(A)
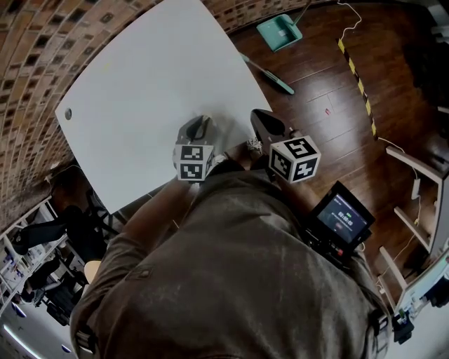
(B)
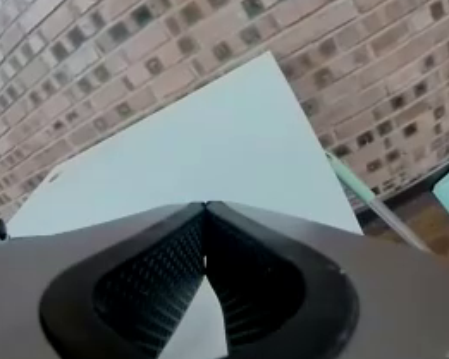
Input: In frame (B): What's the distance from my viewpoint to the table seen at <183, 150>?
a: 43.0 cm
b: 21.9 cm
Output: a
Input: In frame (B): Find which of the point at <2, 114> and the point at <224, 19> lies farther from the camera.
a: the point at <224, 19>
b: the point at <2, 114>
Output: b
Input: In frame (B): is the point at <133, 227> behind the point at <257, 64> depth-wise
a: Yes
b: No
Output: b
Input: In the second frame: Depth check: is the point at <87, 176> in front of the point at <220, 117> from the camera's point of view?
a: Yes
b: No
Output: b
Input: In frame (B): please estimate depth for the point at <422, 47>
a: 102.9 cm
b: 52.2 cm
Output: b
